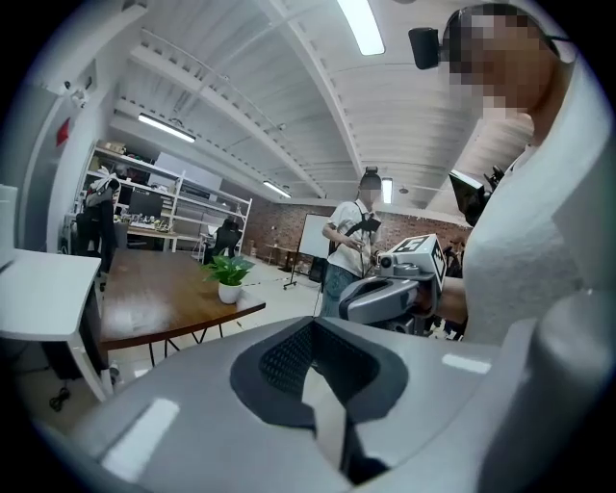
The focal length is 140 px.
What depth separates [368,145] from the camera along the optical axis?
2124 mm

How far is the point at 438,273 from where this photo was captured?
0.531 ft

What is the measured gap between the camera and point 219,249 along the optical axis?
2.48 metres

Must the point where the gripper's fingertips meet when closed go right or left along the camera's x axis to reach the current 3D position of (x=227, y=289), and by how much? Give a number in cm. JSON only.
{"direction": "left", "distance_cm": 34.3}

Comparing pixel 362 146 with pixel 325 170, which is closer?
pixel 362 146

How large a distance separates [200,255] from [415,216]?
5564 mm

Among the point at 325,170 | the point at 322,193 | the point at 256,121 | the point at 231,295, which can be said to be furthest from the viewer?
the point at 322,193

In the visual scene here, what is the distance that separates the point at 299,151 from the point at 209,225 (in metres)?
2.61

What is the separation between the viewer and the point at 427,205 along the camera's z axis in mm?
3273

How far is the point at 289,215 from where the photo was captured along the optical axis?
5208 mm

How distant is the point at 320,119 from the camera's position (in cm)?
180.6

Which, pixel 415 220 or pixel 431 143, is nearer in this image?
pixel 431 143

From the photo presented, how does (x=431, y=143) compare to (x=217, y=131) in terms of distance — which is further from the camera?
(x=217, y=131)

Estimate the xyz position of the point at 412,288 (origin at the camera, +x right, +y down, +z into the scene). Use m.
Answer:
(0.125, 0.052, 0.158)

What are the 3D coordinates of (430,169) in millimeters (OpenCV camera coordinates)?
(2229, -1439, 2116)

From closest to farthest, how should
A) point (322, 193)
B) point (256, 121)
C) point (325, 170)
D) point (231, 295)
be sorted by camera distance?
1. point (231, 295)
2. point (256, 121)
3. point (325, 170)
4. point (322, 193)

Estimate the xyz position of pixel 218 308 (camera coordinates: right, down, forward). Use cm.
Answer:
(-35.8, 24.0, 48.4)

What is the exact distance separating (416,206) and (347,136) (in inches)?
127.79

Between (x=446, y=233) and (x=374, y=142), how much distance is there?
3055 millimetres

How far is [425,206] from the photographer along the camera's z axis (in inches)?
137.53

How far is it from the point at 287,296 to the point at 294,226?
2874 millimetres

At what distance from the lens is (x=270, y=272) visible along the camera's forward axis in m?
4.04

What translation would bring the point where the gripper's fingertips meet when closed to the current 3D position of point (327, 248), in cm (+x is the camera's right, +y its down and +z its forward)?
(32.2, -0.1, 291.2)

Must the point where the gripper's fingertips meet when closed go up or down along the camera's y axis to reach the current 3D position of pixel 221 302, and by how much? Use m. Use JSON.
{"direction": "down", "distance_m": 0.183}

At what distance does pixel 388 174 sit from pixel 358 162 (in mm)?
863

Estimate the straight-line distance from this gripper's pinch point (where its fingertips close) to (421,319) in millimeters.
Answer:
168

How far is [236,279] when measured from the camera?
1.882ft
